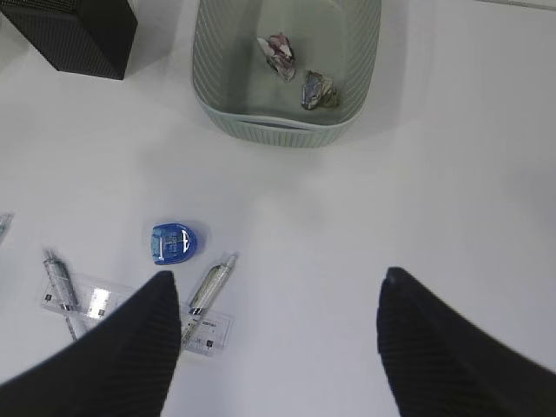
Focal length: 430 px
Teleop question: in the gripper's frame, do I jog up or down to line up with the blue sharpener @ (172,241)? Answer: down
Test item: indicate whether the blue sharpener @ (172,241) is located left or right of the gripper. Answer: left
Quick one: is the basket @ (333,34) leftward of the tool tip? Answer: no
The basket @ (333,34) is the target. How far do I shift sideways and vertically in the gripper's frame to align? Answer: 7.0 centimeters right, 3.7 centimeters up
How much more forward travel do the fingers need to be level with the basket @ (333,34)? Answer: roughly 38.9 centimeters
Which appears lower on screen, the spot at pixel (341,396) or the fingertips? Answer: the spot at pixel (341,396)
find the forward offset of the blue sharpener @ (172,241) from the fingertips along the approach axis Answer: roughly 24.1 centimeters
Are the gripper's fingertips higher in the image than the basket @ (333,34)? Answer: no
